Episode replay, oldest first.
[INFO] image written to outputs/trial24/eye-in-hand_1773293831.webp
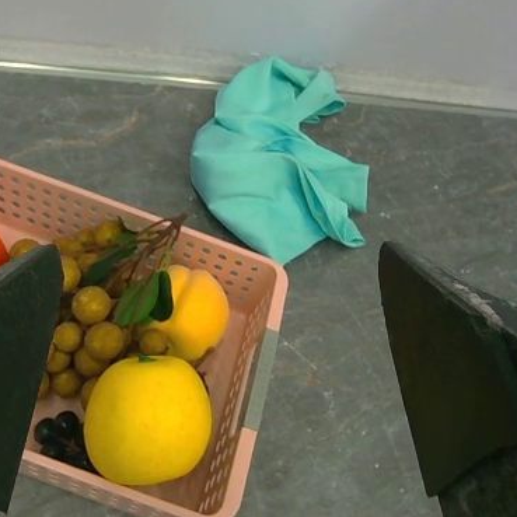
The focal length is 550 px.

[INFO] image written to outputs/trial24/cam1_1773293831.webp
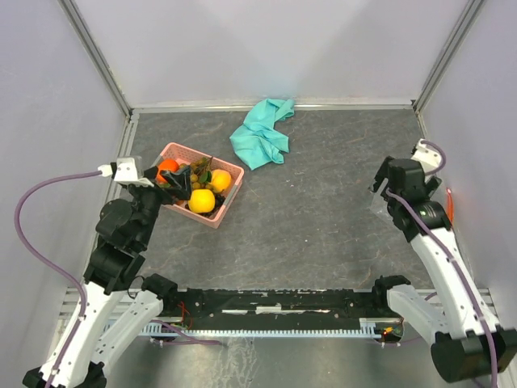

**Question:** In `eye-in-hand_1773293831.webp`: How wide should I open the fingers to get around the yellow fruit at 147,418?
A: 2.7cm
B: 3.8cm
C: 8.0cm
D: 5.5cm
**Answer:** C

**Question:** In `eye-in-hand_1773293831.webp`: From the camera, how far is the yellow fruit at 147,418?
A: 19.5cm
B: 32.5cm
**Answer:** B

